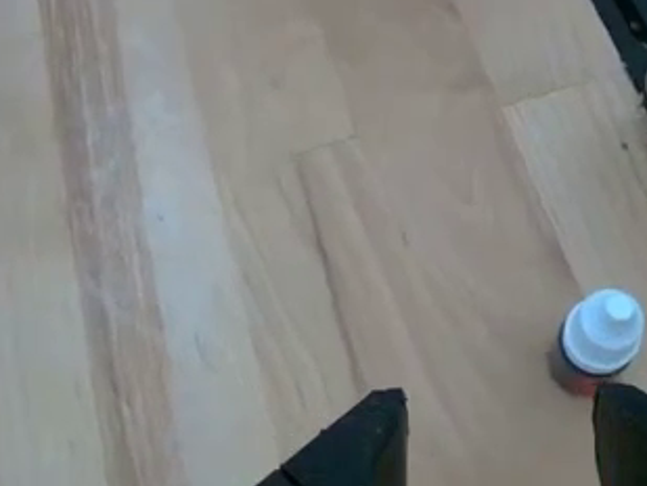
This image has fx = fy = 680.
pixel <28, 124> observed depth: 0.243 m
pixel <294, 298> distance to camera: 0.197 m
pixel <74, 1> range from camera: 0.264 m
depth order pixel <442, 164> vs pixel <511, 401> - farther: pixel <442, 164>
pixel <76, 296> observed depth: 0.212 m
